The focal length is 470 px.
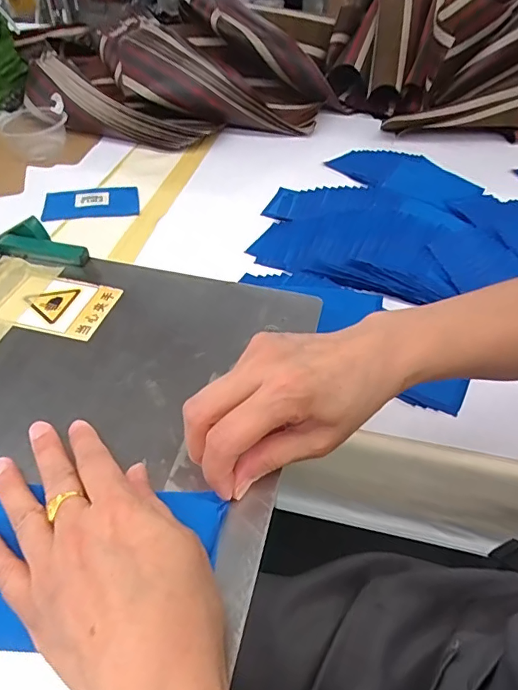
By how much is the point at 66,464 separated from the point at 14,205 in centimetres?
60.9

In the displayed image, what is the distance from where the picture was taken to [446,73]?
913 mm

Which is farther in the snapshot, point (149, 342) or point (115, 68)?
point (115, 68)

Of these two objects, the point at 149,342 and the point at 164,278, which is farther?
the point at 164,278

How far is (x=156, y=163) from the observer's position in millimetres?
806

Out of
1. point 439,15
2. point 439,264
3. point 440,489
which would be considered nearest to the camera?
point 440,489

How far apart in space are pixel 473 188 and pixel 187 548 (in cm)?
72.0

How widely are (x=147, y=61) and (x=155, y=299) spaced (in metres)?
0.680

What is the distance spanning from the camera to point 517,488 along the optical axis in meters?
0.419

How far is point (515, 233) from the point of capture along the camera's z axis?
620mm

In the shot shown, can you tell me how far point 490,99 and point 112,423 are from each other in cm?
87.8

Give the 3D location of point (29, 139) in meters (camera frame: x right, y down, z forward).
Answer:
(-0.400, -0.358, 0.817)

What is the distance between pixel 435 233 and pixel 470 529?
34.1 centimetres

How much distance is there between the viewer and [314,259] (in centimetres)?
59.9

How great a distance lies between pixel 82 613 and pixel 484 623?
0.344 meters

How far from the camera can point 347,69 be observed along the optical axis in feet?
3.099

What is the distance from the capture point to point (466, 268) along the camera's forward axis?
563mm

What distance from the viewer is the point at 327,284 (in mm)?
549

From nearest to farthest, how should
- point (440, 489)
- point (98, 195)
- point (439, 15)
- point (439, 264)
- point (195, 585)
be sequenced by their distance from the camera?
point (195, 585) < point (440, 489) < point (439, 264) < point (98, 195) < point (439, 15)

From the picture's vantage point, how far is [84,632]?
18.4 cm

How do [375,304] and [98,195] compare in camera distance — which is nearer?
[375,304]

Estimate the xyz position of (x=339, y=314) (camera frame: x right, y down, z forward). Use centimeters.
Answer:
(9.0, -3.4, 52.3)

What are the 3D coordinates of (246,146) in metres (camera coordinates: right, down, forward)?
(-0.022, -0.364, 0.859)
